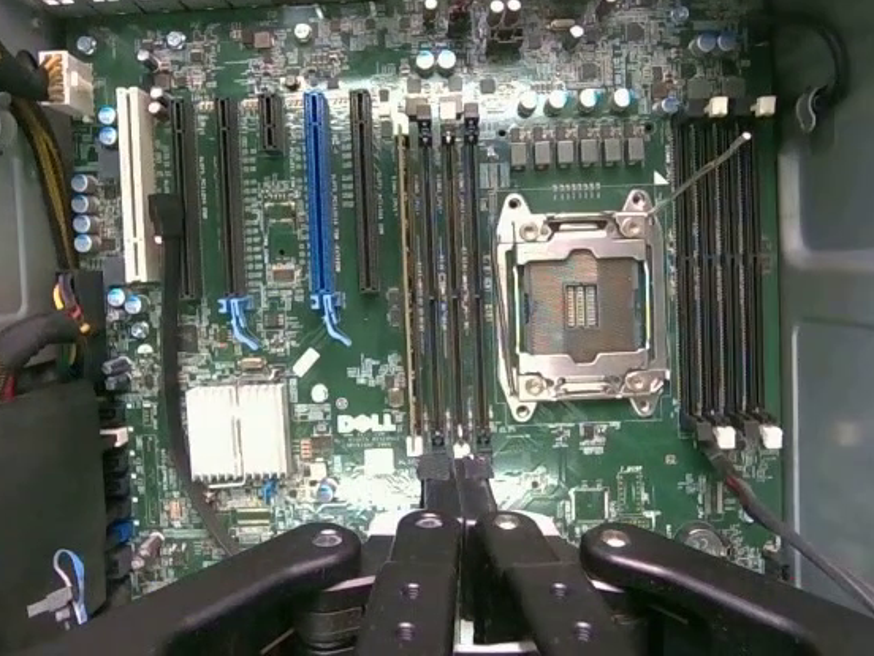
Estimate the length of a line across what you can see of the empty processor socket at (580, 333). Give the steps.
Real size ≈ 8.4 cm
Opposite edges: (576, 213), (583, 400)
Size in pixels = √((583 − 576)² + (400 − 213)²) = 187 px
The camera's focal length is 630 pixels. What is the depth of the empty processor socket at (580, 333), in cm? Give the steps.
Distance = focal length × real size ÷ size in pixels = 630 × 8.4 ÷ 187 = 28.3 cm
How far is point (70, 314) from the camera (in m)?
0.240
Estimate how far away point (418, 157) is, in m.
0.283
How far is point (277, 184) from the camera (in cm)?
28.7
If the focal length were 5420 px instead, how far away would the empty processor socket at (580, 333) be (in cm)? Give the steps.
Distance = focal length × real size ÷ size in pixels = 5420 × 8.4 ÷ 187 = 243.5 cm
